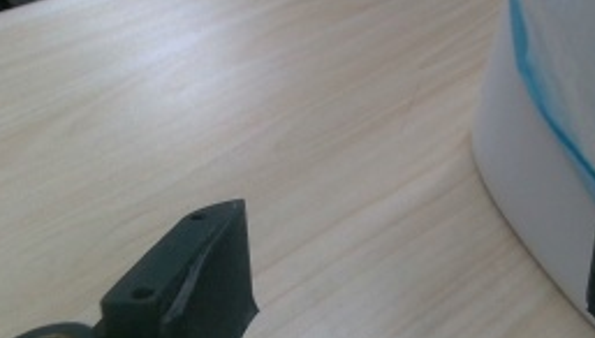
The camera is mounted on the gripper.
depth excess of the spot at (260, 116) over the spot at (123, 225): 0.04 m
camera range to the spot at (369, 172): 0.24 m
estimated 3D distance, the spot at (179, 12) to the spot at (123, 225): 0.15 m
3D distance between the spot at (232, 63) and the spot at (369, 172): 0.11 m
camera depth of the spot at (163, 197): 0.23 m
